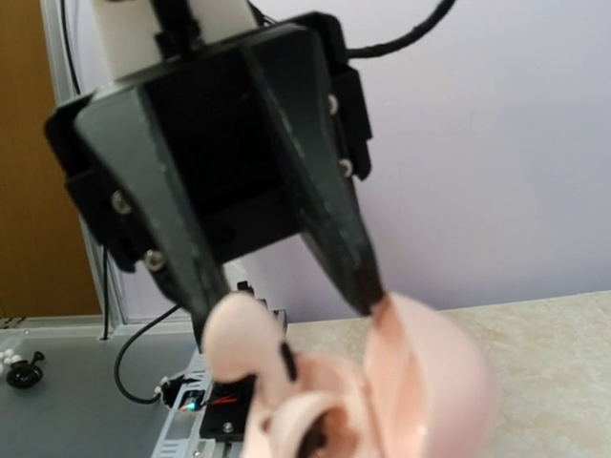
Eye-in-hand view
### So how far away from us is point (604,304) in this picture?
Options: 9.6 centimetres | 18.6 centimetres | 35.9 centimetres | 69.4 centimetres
69.4 centimetres

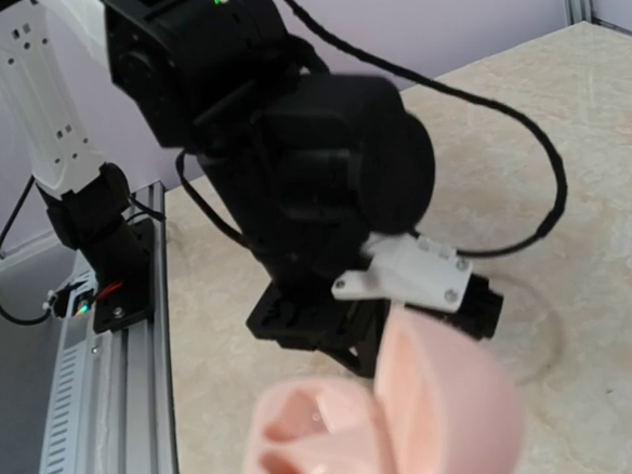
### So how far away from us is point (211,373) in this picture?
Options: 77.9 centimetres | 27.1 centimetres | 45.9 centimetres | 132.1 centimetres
45.9 centimetres

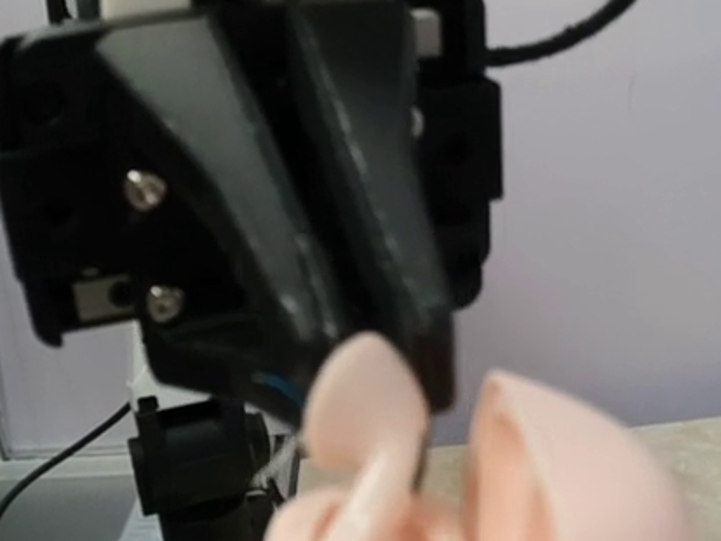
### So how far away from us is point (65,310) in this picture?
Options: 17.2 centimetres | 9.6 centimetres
17.2 centimetres

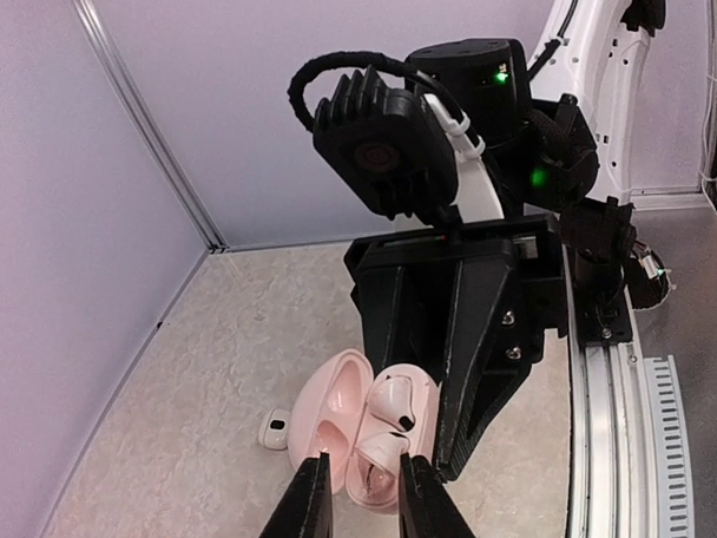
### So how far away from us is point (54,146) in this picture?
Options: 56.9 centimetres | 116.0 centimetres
56.9 centimetres

